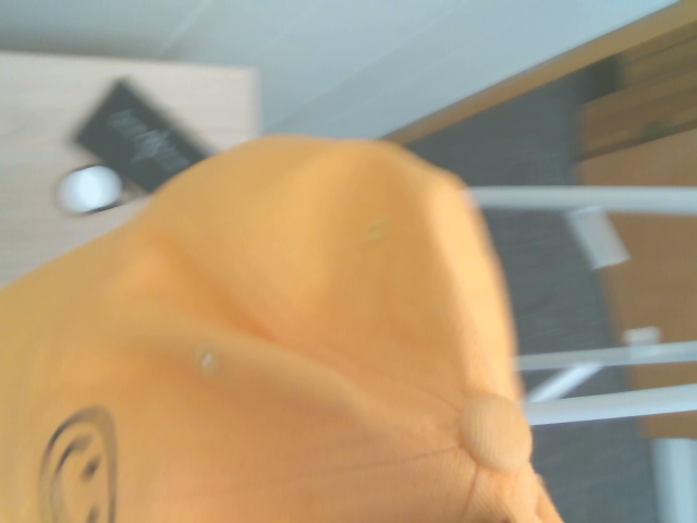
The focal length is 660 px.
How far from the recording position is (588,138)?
183.6 cm

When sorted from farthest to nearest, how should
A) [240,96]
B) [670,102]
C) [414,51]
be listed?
[670,102] → [414,51] → [240,96]

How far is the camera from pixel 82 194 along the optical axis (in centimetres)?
49.6

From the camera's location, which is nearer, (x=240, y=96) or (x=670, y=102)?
(x=240, y=96)

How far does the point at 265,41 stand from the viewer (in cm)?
76.6

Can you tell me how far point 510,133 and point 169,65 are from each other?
141.4 centimetres

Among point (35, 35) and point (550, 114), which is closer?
point (35, 35)

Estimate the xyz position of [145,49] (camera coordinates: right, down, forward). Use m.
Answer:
(-0.221, -0.224, 0.720)

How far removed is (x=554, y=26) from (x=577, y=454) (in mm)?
1390

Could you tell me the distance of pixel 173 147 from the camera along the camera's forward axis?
54.2 cm

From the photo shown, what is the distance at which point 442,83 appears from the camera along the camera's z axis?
3.467 feet

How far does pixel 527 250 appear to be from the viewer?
1872 millimetres

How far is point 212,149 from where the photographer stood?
56.3 cm

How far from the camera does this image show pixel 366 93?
102.0 centimetres

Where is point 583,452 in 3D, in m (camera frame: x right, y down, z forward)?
(0.676, 0.570, 1.933)

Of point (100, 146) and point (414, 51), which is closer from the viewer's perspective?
point (100, 146)

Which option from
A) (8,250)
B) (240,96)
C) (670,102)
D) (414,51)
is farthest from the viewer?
(670,102)

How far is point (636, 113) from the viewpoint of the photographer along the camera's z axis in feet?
5.590

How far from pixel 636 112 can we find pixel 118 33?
4.656 feet

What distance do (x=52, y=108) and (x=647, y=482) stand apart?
2176 millimetres

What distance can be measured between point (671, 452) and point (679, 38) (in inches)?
48.37

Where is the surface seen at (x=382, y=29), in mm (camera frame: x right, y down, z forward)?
(39, -275, 804)

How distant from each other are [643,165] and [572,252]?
35.5cm
